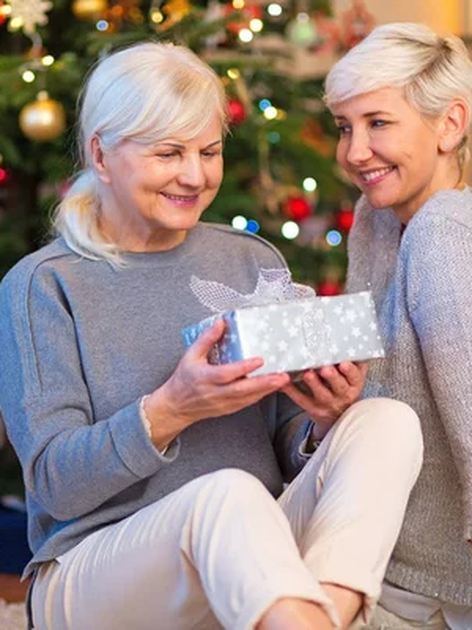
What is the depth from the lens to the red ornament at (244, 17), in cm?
303.9
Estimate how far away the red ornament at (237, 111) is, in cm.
278.8
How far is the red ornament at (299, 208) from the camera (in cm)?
309.8
